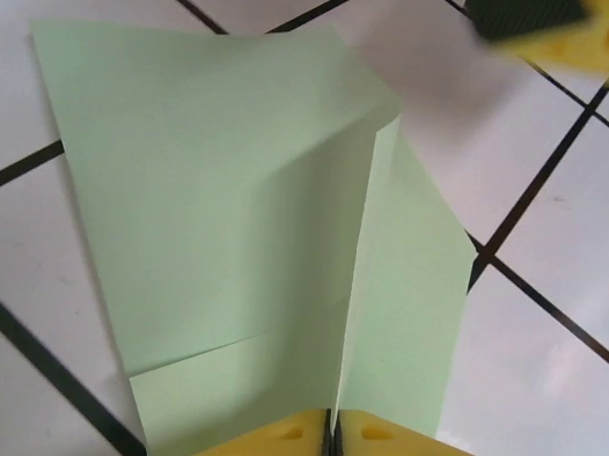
left or right for the paper @ (280,256)
Options: left | right
left
How far is the paper @ (280,256) in front of your fingers, counting only the direction they point?
Options: 1.5 inches | 0.7 inches | 0.3 inches
1.5 inches
